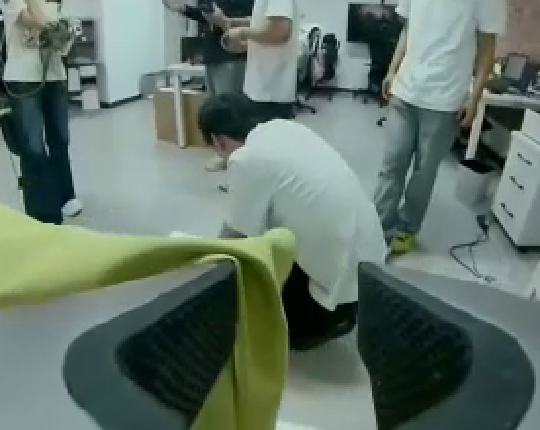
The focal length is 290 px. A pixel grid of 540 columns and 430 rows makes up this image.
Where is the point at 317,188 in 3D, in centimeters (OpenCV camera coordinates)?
(11.9, -6.3, 74.0)

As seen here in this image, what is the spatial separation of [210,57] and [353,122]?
2261 millimetres

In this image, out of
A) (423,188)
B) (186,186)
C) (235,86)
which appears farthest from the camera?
(186,186)

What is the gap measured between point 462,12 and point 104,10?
4163 millimetres

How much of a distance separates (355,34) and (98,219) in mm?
4346

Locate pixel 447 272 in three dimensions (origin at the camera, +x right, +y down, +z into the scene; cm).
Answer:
(84.1, 32.0, 134.5)

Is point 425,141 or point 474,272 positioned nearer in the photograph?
point 425,141

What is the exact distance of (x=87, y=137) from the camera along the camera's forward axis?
2.756 m

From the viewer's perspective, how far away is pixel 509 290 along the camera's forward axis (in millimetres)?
1194

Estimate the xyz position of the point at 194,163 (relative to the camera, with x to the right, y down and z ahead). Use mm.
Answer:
(-616, -402, 2371)

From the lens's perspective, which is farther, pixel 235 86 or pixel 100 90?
pixel 100 90

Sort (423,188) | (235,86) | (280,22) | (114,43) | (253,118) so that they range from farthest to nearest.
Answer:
(114,43)
(235,86)
(423,188)
(280,22)
(253,118)

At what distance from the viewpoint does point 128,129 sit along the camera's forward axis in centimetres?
300.6

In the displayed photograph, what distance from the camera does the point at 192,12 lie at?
55.18 inches

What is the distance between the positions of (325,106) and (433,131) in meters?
3.225

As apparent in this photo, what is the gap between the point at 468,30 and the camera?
84.4 centimetres

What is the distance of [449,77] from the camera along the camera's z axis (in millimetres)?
965

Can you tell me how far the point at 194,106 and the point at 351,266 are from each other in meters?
2.167

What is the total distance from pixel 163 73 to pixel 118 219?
11.879 feet

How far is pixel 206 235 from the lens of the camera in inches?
64.09

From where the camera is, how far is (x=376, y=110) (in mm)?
3936

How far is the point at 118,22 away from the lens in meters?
3.303
